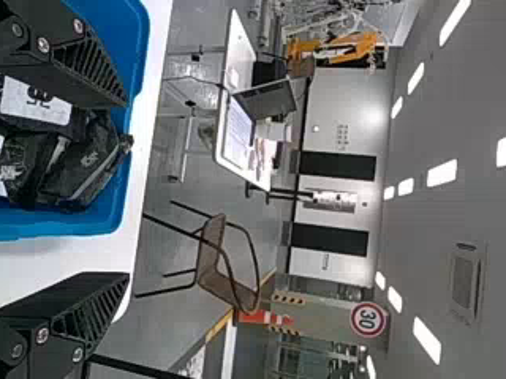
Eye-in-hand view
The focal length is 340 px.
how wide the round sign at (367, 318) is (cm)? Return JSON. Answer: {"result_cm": 45.6}
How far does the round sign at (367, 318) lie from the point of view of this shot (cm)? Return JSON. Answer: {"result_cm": 453.9}
